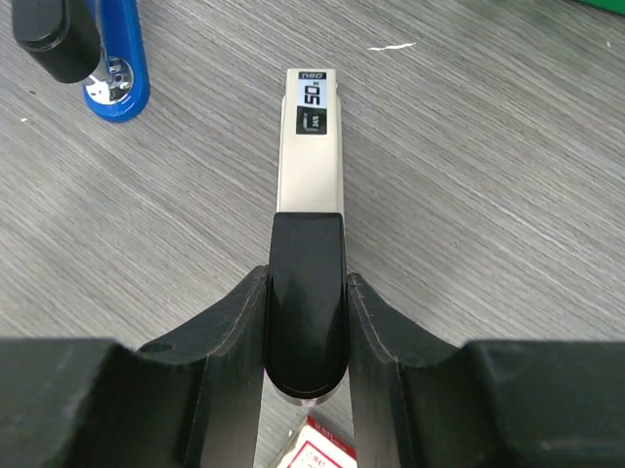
Prompt: Point x=59, y=214 — depth? [millimeters] Roughly is fine. Number only.
Response: 220

Prompt: is point x=354, y=52 behind point x=284, y=320 depth-wise
Answer yes or no.
Response: Yes.

Prompt: What's the distance from my viewpoint to point x=534, y=102? [millimeters] Roughly is fine. Number only.
Response: 201

Prompt: Between point x=59, y=214 and point x=571, y=303, how far is it? [millimeters] Roughly is fine. Number only.
Response: 283

Prompt: the depth at point x=571, y=303? [millimeters] Roughly is fine. Number only.
Response: 190

Prompt: Q: distance between point x=451, y=53 and point x=364, y=97? [millimeters] Roughly is fine. Number only.
Response: 53

Prompt: I want to know how far point x=354, y=52 is from point x=284, y=320. [millimeters] Roughly is fine. Number only.
Response: 160

Prompt: Is point x=364, y=97 at less than 150 millimeters from the camera? Answer yes or no.
Response: No.

